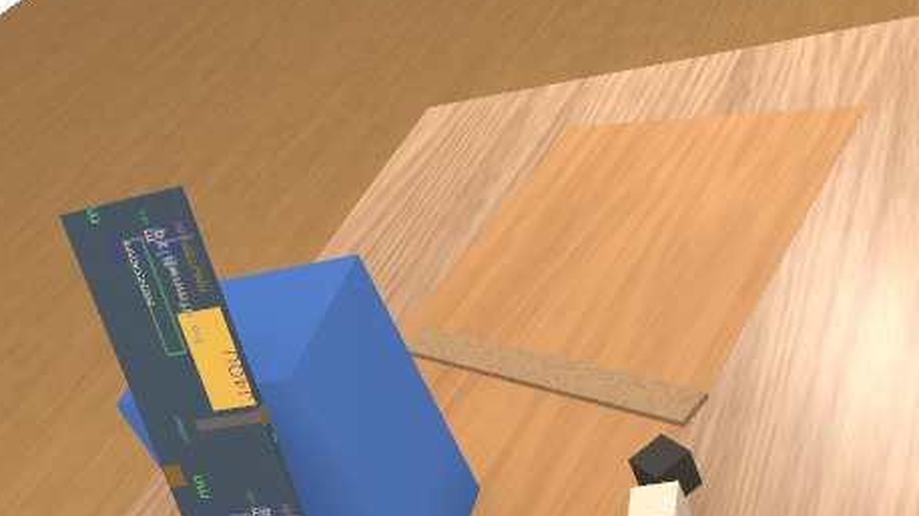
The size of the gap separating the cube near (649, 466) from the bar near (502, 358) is 2.7cm.
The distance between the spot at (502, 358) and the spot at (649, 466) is 16.8cm.
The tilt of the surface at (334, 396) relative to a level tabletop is 90 degrees.
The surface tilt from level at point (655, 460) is 1 degree.
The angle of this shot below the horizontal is 28 degrees.
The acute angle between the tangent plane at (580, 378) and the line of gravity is 90 degrees.
